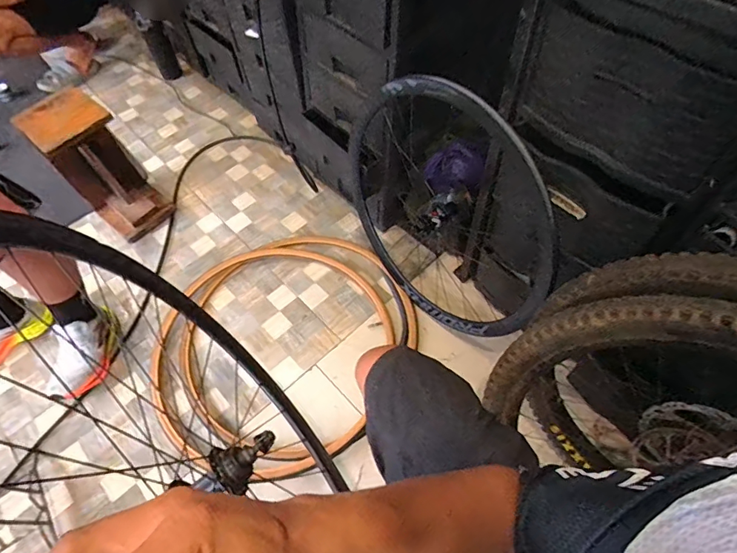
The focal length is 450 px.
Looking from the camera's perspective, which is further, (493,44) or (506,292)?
(506,292)

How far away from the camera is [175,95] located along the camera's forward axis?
1.88 m

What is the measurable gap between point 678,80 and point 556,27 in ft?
0.69

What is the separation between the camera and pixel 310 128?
1385mm

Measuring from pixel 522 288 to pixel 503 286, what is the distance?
6.7 centimetres

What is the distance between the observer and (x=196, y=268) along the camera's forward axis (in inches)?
55.61

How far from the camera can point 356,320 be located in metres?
1.27

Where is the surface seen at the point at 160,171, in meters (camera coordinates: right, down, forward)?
(-0.746, -0.378, 1.614)

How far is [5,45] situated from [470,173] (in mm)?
1703

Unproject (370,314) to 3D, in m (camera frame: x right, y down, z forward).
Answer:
(0.006, 0.107, 1.270)

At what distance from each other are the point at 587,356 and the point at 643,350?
0.09 metres

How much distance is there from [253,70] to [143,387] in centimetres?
102.9

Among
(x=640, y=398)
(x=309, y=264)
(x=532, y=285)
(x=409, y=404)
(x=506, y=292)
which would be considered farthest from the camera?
(x=309, y=264)

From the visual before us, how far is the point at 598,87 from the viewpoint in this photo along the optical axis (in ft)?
2.19

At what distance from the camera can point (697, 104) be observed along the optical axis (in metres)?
0.56

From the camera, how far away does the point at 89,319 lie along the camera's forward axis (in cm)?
121.1

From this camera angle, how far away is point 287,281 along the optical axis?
4.460 ft

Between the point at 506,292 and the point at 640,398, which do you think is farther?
the point at 506,292

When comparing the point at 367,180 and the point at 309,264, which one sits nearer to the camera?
the point at 367,180

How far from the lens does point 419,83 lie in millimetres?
873

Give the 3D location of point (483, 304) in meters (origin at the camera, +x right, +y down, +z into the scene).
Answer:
(0.297, 0.073, 1.161)

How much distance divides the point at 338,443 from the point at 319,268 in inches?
21.78

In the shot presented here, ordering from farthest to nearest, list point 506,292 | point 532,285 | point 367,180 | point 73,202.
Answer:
point 73,202
point 367,180
point 506,292
point 532,285
